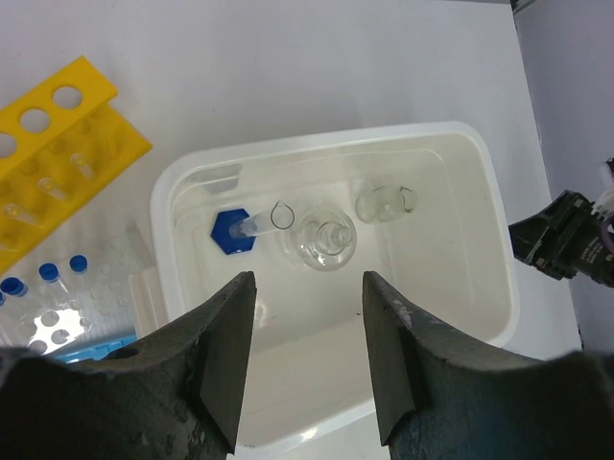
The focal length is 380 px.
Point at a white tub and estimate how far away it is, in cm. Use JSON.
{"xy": [444, 254], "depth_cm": 44.9}
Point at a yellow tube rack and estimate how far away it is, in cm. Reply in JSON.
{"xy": [60, 157], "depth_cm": 37.3}
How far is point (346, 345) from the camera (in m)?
0.450
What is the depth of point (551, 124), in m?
0.713
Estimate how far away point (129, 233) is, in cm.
40.5
